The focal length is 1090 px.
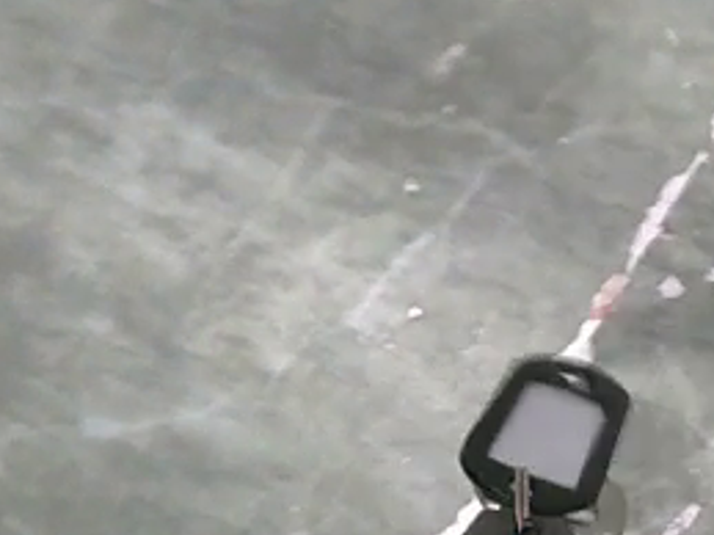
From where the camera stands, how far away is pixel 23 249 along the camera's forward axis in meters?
0.259

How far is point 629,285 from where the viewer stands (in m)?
0.200

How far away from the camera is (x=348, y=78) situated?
8.55 inches

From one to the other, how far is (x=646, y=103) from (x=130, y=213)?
112 mm

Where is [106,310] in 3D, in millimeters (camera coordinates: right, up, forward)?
(-54, -10, 253)

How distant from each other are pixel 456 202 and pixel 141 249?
0.238ft

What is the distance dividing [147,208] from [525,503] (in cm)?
12.4

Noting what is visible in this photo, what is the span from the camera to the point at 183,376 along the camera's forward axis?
0.247 m

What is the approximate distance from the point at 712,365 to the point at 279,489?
100 mm

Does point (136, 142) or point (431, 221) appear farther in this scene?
point (136, 142)

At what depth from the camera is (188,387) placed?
0.247m

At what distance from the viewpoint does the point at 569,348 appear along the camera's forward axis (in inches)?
8.16

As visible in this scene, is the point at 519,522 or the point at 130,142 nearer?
the point at 519,522

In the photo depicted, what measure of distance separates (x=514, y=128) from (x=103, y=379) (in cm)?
11.3

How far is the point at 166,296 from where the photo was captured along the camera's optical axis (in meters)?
0.245

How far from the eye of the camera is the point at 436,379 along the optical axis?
221 mm

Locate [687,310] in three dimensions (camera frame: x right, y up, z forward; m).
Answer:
(0.061, -0.007, 0.195)

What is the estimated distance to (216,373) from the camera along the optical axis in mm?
243

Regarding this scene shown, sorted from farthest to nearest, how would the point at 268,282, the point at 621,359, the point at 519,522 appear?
the point at 268,282 > the point at 621,359 > the point at 519,522

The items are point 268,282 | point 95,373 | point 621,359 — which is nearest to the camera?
point 621,359

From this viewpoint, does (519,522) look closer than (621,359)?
Yes

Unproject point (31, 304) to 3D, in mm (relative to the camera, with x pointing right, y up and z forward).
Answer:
(-71, -9, 261)
